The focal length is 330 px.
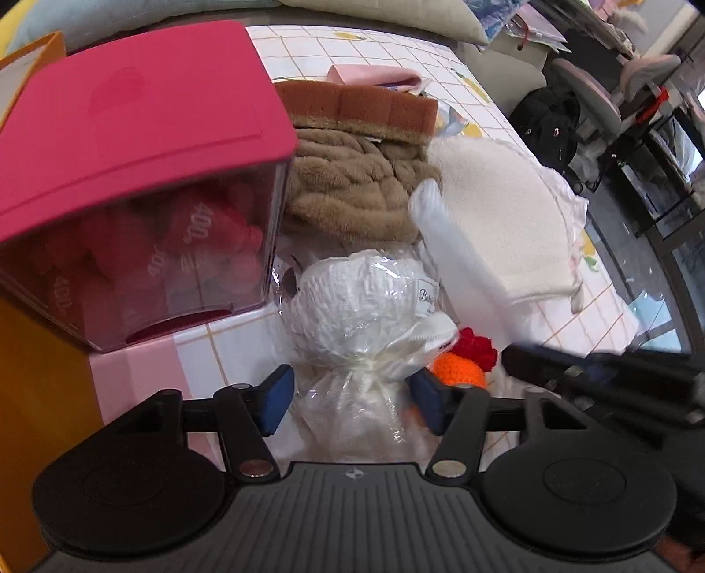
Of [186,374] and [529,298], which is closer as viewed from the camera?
[186,374]

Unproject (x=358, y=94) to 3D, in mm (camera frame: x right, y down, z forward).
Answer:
(3, -130, 186)

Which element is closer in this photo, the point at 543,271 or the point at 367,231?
the point at 367,231

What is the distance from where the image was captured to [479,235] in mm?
216

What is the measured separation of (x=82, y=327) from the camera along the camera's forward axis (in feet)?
0.382

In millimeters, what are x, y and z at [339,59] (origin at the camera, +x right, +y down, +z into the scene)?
(-18, -287, 327)

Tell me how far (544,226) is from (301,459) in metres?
0.226

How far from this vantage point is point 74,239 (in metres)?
0.076

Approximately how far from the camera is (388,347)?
5.33 inches

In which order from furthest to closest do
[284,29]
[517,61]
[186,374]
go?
[517,61], [284,29], [186,374]

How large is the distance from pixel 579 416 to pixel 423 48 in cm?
57.2

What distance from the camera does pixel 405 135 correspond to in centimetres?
19.7

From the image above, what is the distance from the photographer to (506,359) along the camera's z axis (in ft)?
0.523

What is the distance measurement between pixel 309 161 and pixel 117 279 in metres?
0.110

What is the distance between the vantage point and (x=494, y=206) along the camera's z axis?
0.728 ft

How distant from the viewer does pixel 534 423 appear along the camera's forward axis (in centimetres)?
7.3

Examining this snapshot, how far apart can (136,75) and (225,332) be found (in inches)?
5.52

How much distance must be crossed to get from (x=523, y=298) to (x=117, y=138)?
0.227 metres

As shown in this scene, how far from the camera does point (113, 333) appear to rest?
0.445 ft

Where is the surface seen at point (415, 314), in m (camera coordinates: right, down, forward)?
(0.026, 0.009, 0.139)

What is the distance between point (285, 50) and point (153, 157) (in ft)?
1.138

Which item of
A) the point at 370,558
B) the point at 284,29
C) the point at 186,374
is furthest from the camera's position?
the point at 284,29

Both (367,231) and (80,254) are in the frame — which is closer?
(80,254)
